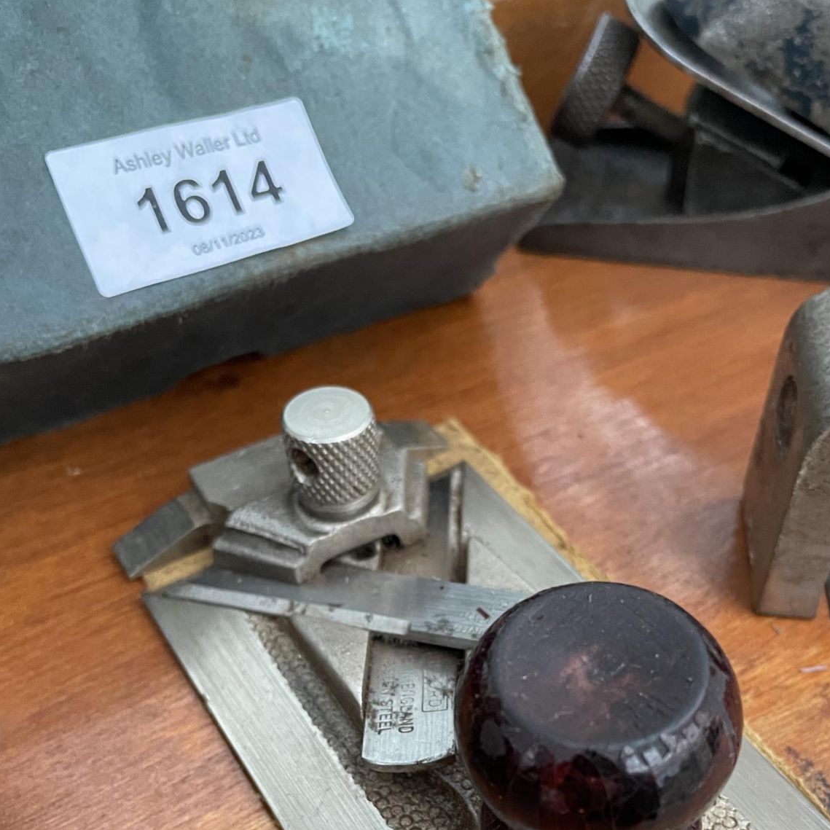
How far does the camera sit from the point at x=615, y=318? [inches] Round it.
10 in
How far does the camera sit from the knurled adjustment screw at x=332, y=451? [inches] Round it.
7 in
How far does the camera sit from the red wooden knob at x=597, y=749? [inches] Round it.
5 in
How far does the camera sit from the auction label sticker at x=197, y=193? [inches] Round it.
8 in
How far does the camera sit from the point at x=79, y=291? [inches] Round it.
8 in
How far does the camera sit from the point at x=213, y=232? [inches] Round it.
8 in
